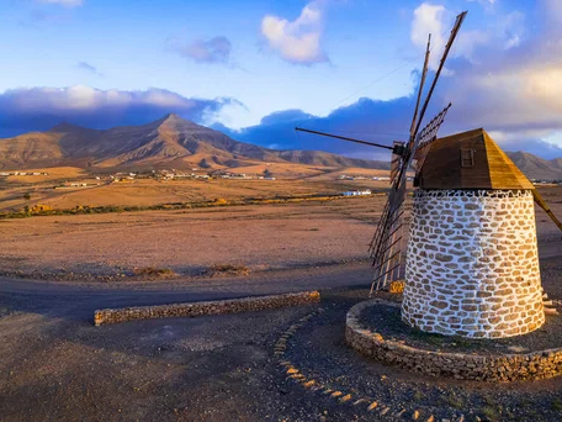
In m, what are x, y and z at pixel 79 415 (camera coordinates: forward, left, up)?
(10.36, 4.67, -4.73)

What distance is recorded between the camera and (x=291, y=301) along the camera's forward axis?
18.3 meters

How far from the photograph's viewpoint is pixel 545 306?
14694mm

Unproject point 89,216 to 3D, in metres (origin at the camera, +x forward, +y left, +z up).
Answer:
(55.94, 23.96, -0.70)

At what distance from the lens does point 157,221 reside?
1985 inches

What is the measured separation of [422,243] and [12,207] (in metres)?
71.5

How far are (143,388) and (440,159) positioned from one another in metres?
10.2

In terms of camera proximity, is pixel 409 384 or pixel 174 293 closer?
pixel 409 384

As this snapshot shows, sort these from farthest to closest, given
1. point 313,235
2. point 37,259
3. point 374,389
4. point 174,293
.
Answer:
point 313,235
point 37,259
point 174,293
point 374,389

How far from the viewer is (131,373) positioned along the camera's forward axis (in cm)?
1239

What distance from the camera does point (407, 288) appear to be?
45.3ft

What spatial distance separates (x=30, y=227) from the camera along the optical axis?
4588 centimetres

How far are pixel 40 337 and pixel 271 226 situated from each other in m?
30.9

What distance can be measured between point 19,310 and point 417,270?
15.5m

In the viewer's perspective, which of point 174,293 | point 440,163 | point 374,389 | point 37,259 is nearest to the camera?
point 374,389

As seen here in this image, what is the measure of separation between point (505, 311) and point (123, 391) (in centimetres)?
1019

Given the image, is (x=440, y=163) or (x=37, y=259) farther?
(x=37, y=259)

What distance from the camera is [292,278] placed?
23195 millimetres

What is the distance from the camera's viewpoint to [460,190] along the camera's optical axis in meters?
12.5

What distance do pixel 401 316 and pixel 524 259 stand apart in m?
3.88

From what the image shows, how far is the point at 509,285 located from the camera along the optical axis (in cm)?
1255

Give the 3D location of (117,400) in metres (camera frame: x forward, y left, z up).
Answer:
(10.96, 3.99, -4.62)

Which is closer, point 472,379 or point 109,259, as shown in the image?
point 472,379
